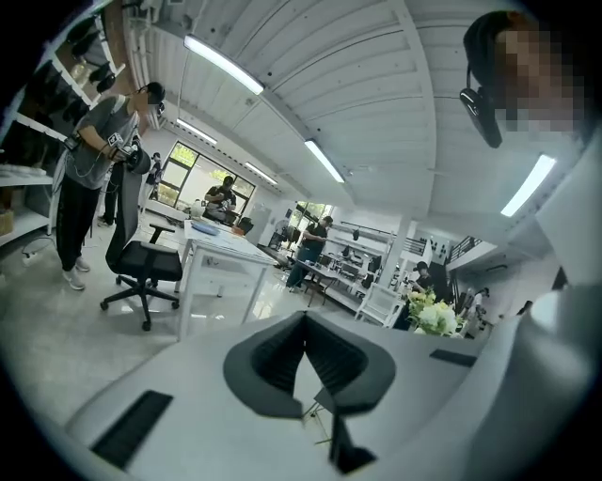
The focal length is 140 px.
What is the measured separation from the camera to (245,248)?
1080 mm

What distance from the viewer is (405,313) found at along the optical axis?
1.889 metres

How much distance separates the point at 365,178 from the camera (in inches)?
112.39

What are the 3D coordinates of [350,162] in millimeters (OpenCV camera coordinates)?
(1001, -1569, 2559)

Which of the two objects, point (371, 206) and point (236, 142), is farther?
point (371, 206)

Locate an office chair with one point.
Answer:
(141, 262)

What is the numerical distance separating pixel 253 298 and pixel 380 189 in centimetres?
337.9

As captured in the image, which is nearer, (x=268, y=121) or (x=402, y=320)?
(x=402, y=320)

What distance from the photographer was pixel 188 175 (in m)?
3.676

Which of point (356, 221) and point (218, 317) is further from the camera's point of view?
point (356, 221)

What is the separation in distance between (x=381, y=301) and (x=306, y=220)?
4179 mm

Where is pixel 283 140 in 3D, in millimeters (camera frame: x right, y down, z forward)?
(-367, -2152, 2651)

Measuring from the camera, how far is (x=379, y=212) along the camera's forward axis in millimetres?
3526

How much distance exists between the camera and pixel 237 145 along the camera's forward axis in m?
2.973

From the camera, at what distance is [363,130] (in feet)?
5.502

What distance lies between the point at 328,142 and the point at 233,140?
2349mm

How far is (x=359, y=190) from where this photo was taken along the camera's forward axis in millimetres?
3417

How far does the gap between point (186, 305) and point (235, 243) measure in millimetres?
563
